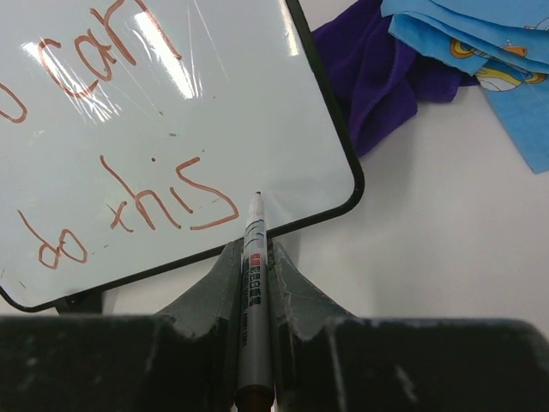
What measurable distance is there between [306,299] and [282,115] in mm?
134

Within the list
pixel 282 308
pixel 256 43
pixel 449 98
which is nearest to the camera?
pixel 282 308

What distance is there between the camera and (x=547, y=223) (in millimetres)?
214

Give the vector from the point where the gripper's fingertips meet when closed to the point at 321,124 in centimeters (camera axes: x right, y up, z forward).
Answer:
(3.3, 6.1, 5.4)

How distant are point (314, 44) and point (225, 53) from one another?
1.80 inches

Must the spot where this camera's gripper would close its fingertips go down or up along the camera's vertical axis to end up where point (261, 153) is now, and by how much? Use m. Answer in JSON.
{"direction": "up", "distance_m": 0.048}

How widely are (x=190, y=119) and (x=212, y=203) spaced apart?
0.05 metres

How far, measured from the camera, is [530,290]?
202 millimetres

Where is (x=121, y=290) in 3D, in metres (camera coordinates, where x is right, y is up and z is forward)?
(-0.124, -0.069, 0.295)

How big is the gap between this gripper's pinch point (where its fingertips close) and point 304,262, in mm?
110

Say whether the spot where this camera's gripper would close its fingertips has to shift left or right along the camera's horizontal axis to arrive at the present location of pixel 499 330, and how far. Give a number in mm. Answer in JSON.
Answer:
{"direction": "right", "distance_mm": 29}

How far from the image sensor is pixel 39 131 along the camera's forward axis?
8.69 inches

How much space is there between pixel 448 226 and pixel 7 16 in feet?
0.91

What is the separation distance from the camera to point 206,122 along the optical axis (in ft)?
0.68

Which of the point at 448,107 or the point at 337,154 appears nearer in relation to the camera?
the point at 337,154

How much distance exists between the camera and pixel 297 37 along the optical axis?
0.18m

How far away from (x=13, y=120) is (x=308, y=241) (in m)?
0.20

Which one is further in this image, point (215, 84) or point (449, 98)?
point (449, 98)

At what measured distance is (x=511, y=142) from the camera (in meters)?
0.24

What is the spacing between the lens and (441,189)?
24.3cm

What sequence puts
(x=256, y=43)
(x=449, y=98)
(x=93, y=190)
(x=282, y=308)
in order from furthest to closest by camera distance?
(x=449, y=98), (x=93, y=190), (x=256, y=43), (x=282, y=308)

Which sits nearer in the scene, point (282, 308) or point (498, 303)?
point (282, 308)

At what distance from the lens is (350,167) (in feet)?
0.70

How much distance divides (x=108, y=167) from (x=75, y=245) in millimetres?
71

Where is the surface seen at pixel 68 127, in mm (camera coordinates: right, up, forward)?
(-124, 47, 217)

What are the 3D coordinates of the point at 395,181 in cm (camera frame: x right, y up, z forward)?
(8.3, 1.7, 25.7)

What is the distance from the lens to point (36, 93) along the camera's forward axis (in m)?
0.21
